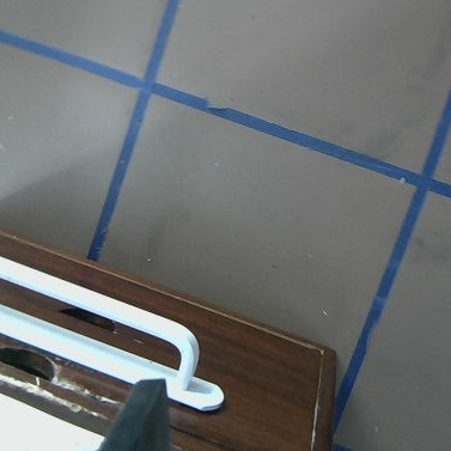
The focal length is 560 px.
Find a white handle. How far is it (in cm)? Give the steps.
Pixel: (189, 390)
Endpoints: (58, 354), (84, 288)
Size in the image = √((84 - 58)² + (354 - 288)²) = 71 px
Real size ≈ 3.8 cm
Depth = focal length · real size / size in the image = 560 · 3.8 / 71 = 30.0 cm
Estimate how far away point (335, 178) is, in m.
0.455
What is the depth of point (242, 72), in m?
0.458
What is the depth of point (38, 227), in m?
0.487
